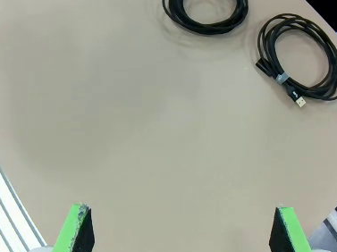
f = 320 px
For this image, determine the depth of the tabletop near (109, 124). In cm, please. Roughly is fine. Around 44cm.
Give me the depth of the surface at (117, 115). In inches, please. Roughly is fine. Around 18in.
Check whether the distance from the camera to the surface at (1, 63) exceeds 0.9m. No.
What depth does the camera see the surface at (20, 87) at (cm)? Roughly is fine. Around 45cm.
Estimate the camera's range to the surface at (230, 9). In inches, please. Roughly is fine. Around 21in.
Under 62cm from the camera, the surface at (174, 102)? Yes.
